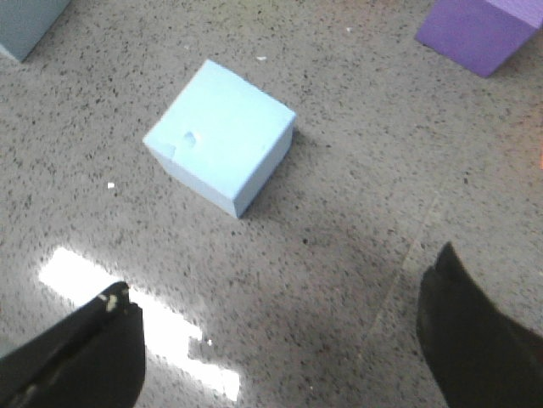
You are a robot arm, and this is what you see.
| Wrist camera up/down from the tool axis toward the block near (478,33) | Up. |
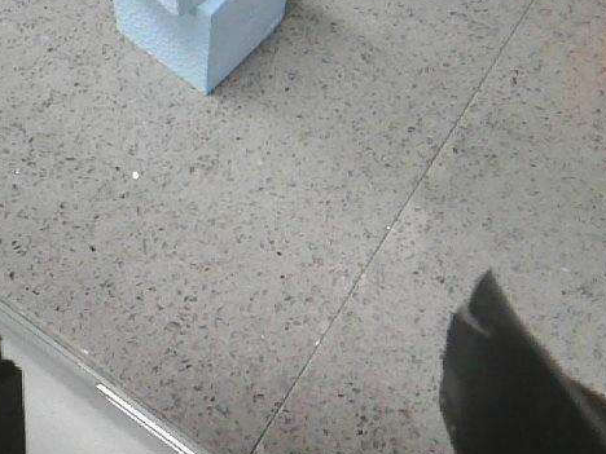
| Wrist camera up/down from the tool axis toward the block near (202,43) | Up. |
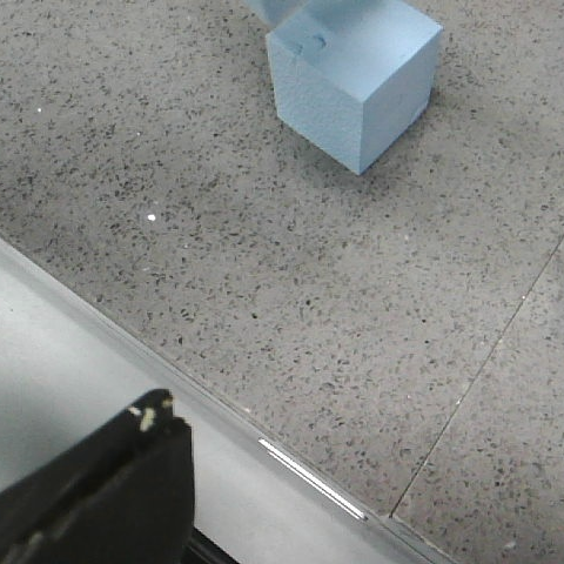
| Wrist camera up/down from the tool axis toward the block near (353,61) | Up. |
